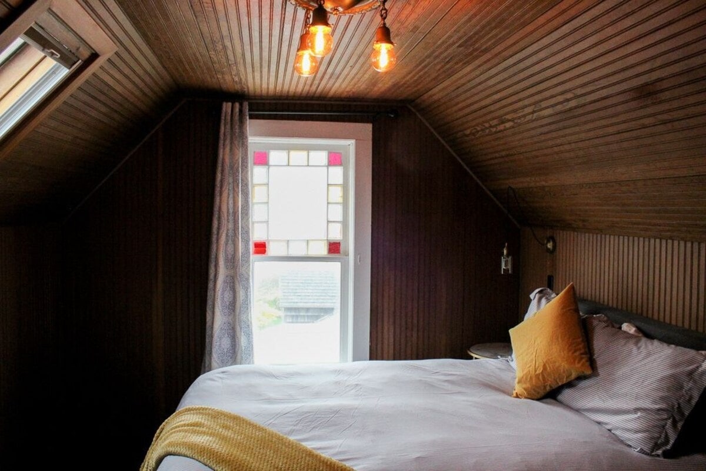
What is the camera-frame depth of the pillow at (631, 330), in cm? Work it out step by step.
Edge pixels: (621, 325), (644, 335)
True size across the view: about 11.5 cm
Apparent size = sqrt((644 - 621)^2 + (335 - 325)^2) = 25 px
Focal length: about 500 px
Depth = focal length * true size / apparent size = 500 * 11.5 / 25 = 230.0 cm
